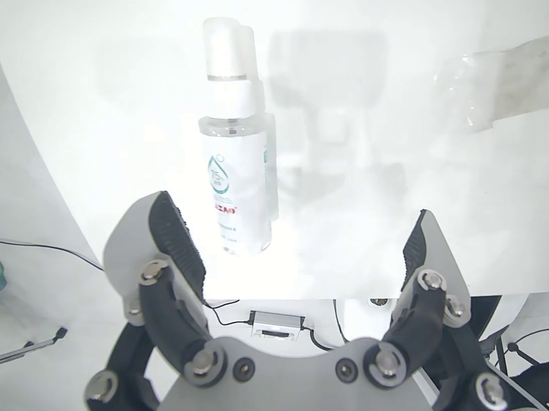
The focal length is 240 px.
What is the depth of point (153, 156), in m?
0.17
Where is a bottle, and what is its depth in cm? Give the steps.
Location: (233, 130)
Edge pixels: (220, 17), (246, 254)
Apparent size = √((246 − 220)² + (254 − 17)²) = 238 px
Physical size ≈ 14.3 cm
Depth = focal length × physical size ÷ apparent size = 240 × 14.3 ÷ 238 = 14.4 cm
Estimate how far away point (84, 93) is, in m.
0.15
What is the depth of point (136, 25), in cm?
13.1
